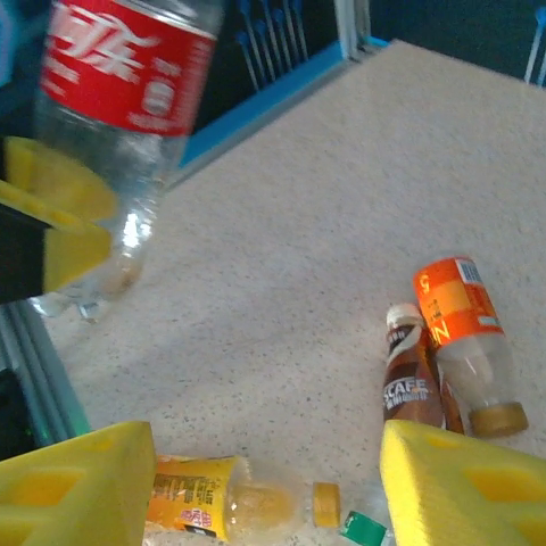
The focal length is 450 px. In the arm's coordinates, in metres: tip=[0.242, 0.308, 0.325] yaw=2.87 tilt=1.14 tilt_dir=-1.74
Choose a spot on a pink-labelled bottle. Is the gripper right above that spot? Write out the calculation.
Pink-labelled bottle: pixel (125, 61)
Going straight down, the gripper lands: below the image
Gap right in the image ≈ -0.051 m
Gap up in the image ≈ 0.148 m
Image right, in the arm's axes = (cos(yaw), sin(yaw)) = (cos(2.87), sin(2.87)) = (-0.963, 0.268)
Image up, in the arm's axes = (-sin(yaw), cos(yaw)) = (-0.268, -0.963)
Move = gap right · image right + gap up · image up = -0.051 · (-0.963, 0.268) + 0.148 · (-0.268, -0.963) = (0.009, -0.156) m
New position = tip + move = (0.242, 0.308) + (0.009, -0.156) = (0.251, 0.152) m
Length of the move = √(0.009² + (-0.156)²) = 0.156 m
Lined up (within 0.02 m)? 0.156 ≥ 0.02, so no
